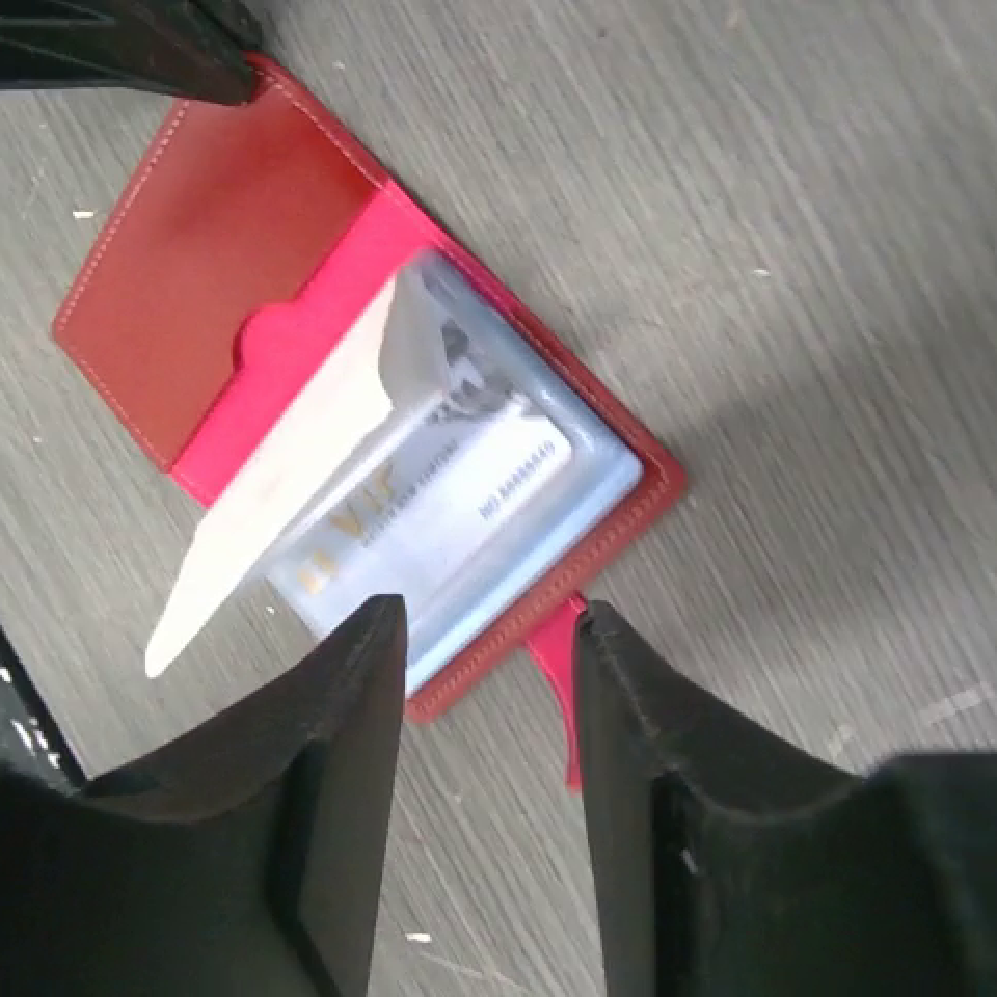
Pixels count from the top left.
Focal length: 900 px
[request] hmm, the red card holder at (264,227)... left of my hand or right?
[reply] left
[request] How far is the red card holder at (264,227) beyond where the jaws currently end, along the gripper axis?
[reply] 12.0 centimetres
